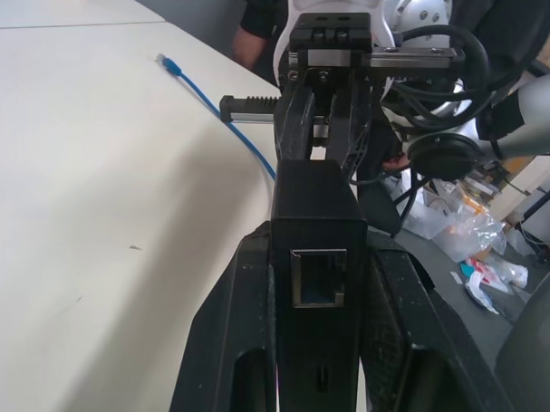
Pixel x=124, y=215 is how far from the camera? Around 23.2 centimeters.
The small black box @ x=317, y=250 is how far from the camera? Around 7.4 centimeters.
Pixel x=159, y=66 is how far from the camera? Around 46.2 centimeters.
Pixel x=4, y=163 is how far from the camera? Around 21.7 centimeters.
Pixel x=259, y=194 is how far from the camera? Around 33.3 centimeters.
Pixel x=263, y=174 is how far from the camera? Around 36.6 centimeters.
